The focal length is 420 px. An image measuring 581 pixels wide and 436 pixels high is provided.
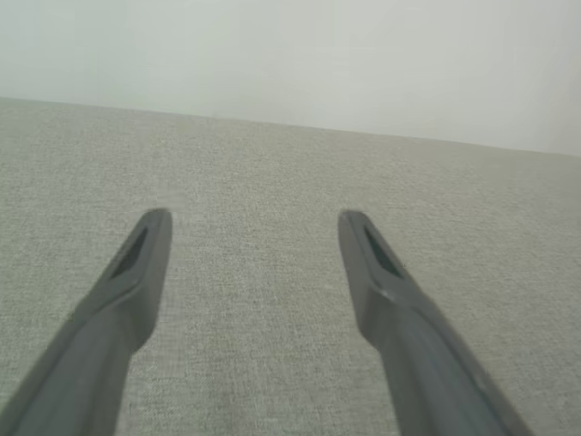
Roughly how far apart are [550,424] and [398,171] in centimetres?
22.6

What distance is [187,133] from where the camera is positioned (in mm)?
362

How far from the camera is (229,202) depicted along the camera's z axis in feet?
0.91

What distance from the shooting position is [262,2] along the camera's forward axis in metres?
0.53

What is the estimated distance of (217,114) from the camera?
596 millimetres

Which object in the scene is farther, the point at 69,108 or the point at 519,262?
the point at 69,108

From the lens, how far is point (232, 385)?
17.8 cm

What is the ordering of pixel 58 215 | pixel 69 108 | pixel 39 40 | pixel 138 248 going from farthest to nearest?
pixel 39 40
pixel 69 108
pixel 58 215
pixel 138 248

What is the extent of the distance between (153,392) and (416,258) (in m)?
0.18

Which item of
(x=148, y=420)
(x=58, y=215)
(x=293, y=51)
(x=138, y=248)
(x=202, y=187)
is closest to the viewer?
(x=138, y=248)

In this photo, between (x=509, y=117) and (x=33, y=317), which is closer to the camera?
(x=33, y=317)

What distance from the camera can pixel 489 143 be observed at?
30.31 inches

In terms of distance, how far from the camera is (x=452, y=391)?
0.07 meters

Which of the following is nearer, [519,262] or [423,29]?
[519,262]

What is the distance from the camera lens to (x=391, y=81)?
25.40 inches

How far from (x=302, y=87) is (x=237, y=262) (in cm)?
43.6

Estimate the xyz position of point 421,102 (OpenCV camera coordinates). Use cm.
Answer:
(20.6, -18.4, 68.2)

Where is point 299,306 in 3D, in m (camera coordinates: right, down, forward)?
(0.005, 0.046, 0.221)

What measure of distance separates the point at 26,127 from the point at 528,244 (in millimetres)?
394

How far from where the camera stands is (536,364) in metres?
0.24

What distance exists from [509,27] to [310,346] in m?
0.65

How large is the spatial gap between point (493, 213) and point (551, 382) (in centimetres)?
15.9

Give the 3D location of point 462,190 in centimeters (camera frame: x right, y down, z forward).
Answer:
(14.7, -2.4, 37.9)
